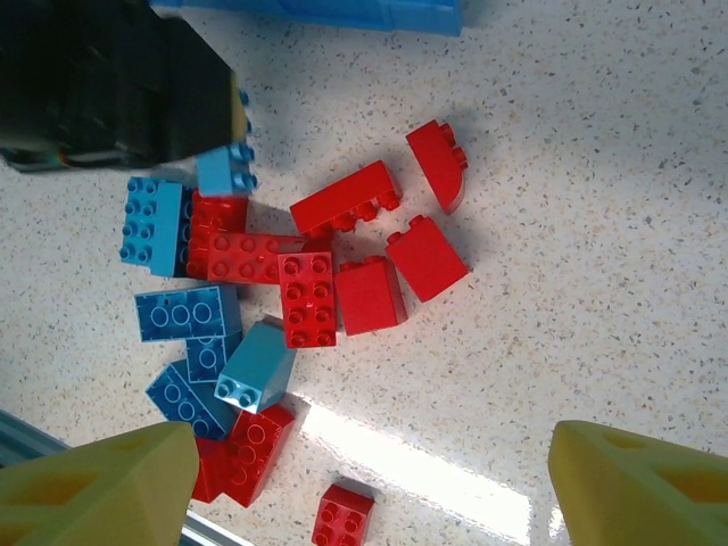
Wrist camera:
Please indicate whether the gripper jaws are to the right or left of the red block seen at (421, 253) in the image. Format: JSON
Answer: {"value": "left"}
left or right: which way does the red lego seen at (367, 289) go to reach the blue brick seen at (254, 378)? Format: JSON
Answer: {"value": "left"}
Starting at the blue brick seen at (254, 378) in the picture, would you move down or up to reach the red block seen at (421, 253)? Format: JSON
Answer: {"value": "up"}
Toward the red lego seen at (367, 289) in the image: is the blue brick seen at (254, 378) moved up or down? Format: JSON
Answer: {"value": "up"}
